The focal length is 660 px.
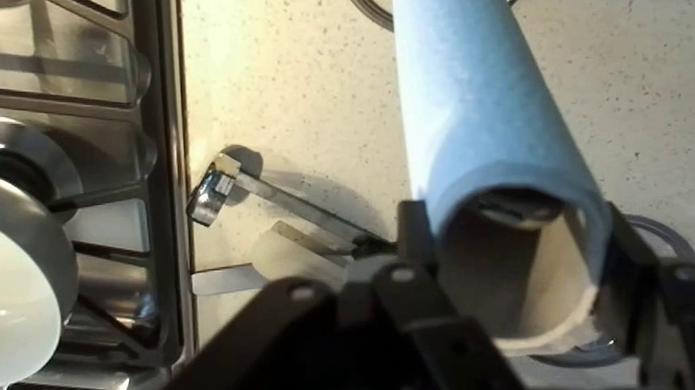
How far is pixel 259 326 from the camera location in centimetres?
10.9

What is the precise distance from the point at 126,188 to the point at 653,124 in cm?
39.2

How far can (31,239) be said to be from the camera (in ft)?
1.474

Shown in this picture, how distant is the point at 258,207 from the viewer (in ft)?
1.774

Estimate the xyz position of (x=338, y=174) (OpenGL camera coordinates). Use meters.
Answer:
(-0.006, 0.016, -0.520)

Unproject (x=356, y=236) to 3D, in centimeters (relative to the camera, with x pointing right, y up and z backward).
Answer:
(0.8, -3.5, -55.0)

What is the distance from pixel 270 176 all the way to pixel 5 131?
0.699 feet

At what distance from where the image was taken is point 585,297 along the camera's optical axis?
15.1cm

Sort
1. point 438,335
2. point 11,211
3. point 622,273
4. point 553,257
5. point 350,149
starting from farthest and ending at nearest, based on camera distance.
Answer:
point 350,149
point 11,211
point 553,257
point 622,273
point 438,335

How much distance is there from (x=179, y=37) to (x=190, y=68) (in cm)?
2.4

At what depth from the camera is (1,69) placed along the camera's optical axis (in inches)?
20.21

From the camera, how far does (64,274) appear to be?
0.472m

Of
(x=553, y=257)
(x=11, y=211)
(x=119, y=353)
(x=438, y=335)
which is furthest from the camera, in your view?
(x=119, y=353)

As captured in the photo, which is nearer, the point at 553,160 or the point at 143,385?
the point at 553,160

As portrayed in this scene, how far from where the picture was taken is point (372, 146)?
50.3 centimetres

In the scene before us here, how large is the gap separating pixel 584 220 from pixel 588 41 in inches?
13.20

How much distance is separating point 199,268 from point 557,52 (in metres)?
0.345

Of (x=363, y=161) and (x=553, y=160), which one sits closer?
(x=553, y=160)

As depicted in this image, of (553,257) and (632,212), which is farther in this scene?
(632,212)

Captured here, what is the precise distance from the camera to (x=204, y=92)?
19.11 inches

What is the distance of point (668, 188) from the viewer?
20.03 inches

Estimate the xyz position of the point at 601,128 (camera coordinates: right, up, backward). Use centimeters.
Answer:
(19.1, 5.0, -48.3)

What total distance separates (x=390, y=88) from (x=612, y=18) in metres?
0.160
